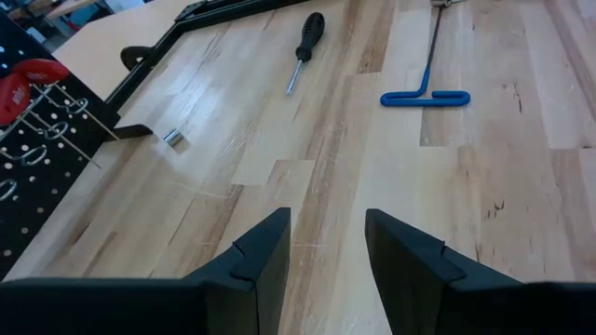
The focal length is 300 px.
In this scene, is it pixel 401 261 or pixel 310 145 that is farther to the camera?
pixel 310 145

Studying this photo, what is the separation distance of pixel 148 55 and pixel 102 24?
0.694m

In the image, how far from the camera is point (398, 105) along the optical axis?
295 mm

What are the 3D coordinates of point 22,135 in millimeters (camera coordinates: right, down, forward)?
(-310, -39, 333)

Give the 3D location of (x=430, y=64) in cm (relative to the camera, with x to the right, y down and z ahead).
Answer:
(13.6, -11.1, 31.5)

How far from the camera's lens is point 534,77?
0.259 meters

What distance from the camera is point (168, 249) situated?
288mm

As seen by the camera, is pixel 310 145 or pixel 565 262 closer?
pixel 565 262

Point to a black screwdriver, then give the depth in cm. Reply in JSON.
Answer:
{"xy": [305, 46], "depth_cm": 39.1}

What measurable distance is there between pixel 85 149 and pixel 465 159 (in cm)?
44.7

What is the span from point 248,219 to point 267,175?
49 mm

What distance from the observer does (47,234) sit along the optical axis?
1.228 ft

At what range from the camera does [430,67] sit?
1.025 feet

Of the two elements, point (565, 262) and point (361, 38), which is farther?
point (361, 38)

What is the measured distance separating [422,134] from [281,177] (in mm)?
134

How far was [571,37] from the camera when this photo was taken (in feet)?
0.888

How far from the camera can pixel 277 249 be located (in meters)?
0.078

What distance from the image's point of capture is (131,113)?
49.9 centimetres
